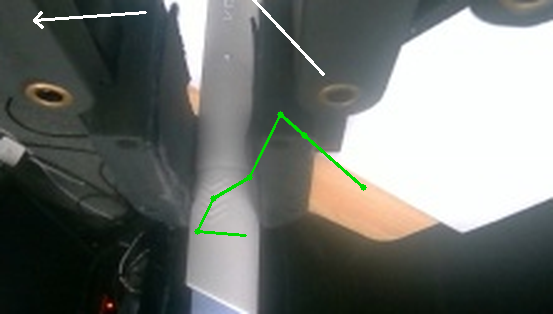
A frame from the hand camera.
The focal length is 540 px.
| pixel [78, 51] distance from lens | 6.5 cm. |
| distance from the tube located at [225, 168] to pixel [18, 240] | 169.3 cm. |
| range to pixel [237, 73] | 11.2 cm. |
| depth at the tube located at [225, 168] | 9.9 cm. |
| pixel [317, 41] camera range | 6.2 cm. |
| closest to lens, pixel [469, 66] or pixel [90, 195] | Pixel [469, 66]. |
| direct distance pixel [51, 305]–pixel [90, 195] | 40.0 cm. |
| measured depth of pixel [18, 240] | 159.1 cm. |
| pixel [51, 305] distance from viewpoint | 167.3 cm. |
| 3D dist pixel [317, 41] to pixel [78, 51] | 2.8 cm. |
